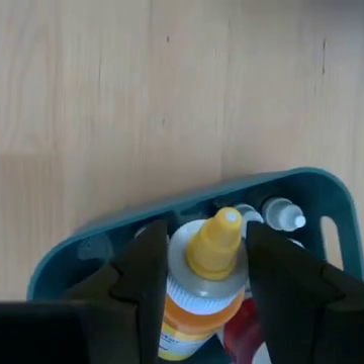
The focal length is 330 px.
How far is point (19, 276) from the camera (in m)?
0.188
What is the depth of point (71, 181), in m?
0.188
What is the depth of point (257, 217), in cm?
17.0
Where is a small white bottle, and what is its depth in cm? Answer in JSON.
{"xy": [281, 213], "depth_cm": 17.3}
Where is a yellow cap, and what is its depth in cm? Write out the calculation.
Location: (217, 243)
Opposite edges: (192, 236), (237, 247)
Size in the image = sqrt((237 - 192)^2 + (247 - 236)^2) = 46 px
Actual size: about 1.4 cm
Distance from the camera = focal length * actual size / size in the image = 330 * 1.4 / 46 = 10.0 cm
